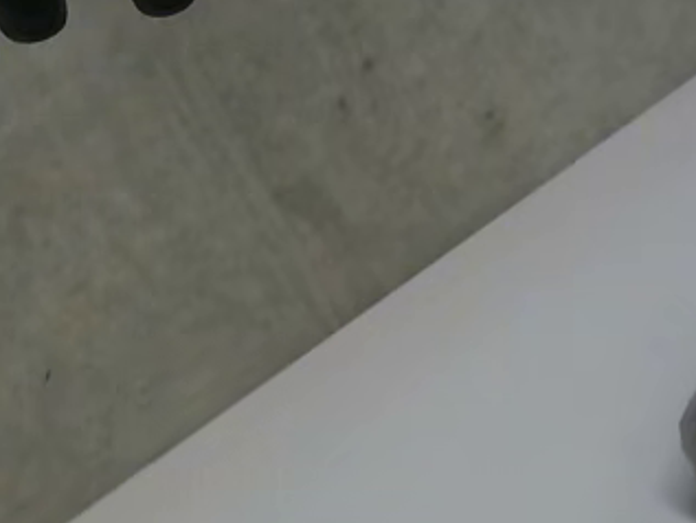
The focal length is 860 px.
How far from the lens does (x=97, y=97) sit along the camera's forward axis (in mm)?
630

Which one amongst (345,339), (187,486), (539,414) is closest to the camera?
(539,414)

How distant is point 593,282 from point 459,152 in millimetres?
259

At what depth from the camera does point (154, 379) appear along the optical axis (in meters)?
0.653

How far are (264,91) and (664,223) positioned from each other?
0.312 m

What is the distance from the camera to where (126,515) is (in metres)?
0.576

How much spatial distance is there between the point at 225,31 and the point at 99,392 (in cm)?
29.1

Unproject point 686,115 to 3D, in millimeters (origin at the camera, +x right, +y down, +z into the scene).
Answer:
(281, -121, 740)

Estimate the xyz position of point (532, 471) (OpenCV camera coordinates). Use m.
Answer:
(0.078, 0.089, 0.367)

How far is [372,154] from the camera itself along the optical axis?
71.7 centimetres

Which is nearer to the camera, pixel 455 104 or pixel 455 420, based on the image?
pixel 455 420

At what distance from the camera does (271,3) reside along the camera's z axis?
679 millimetres

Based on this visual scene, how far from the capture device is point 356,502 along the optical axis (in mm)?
423

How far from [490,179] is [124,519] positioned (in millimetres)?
415

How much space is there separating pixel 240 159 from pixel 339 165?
83 mm

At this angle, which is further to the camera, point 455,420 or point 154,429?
point 154,429

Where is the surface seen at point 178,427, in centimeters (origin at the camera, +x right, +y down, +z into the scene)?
(-13.2, 12.9, 66.0)

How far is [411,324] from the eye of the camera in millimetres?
622

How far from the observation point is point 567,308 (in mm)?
503

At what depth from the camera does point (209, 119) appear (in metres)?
0.663

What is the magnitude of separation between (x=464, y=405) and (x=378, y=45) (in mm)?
364

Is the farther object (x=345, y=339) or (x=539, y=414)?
(x=345, y=339)

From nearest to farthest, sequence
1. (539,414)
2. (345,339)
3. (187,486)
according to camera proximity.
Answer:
(539,414) < (187,486) < (345,339)
